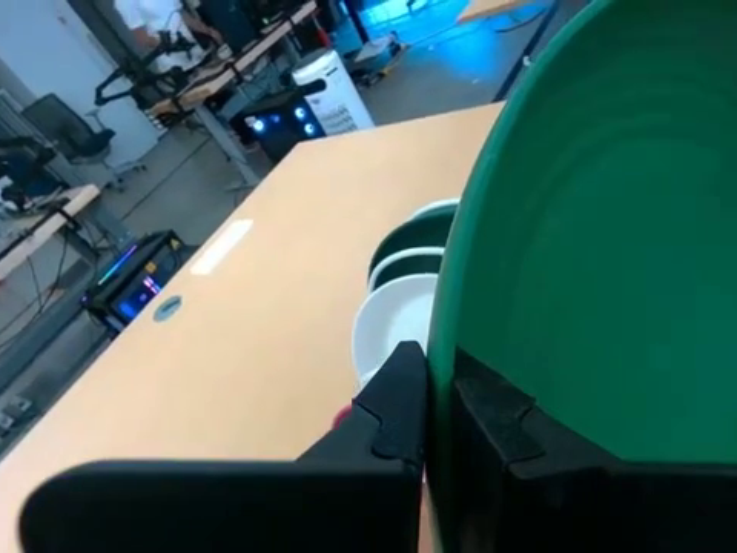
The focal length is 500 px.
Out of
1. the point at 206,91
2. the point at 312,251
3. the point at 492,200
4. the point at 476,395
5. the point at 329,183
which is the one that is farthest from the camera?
the point at 206,91

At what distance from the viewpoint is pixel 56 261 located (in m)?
2.810

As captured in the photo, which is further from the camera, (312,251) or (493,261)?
(312,251)

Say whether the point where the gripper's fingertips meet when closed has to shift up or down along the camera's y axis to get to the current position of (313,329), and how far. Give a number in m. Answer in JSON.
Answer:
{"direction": "down", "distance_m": 0.065}

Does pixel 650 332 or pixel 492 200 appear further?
pixel 650 332

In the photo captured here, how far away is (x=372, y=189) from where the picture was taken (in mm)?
1068

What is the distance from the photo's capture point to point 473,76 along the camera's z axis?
3.357 metres

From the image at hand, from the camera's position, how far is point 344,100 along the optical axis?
5.707 feet

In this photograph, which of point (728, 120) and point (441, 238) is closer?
point (728, 120)

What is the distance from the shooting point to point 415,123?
1.223 meters

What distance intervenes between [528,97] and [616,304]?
0.070 m

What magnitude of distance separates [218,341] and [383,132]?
0.685 m

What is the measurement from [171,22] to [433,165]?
10.974 ft

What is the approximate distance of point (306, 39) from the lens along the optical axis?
385.2 centimetres

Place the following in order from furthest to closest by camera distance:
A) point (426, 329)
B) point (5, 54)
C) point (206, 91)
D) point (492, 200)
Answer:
point (5, 54), point (206, 91), point (426, 329), point (492, 200)

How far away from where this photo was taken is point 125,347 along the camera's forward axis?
3.534 feet

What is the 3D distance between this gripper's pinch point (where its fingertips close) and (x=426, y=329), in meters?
0.307

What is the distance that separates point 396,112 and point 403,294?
3314mm

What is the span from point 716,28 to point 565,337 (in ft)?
0.350

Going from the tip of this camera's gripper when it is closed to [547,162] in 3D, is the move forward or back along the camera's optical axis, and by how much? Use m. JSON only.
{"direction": "forward", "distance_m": 0.025}

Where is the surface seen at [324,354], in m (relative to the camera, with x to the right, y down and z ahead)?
(-0.065, 0.115, 0.741)

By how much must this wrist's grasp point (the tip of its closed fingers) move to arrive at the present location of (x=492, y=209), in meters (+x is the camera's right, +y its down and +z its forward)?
(0.018, -0.037, 0.014)

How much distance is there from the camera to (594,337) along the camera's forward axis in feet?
0.473

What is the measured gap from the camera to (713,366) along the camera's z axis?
15.7cm

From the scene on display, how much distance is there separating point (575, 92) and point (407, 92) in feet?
12.448

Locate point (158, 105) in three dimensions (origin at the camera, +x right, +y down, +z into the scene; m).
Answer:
(-1.449, -1.184, 3.469)

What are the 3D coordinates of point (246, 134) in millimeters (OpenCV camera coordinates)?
(-887, -1033, 3644)
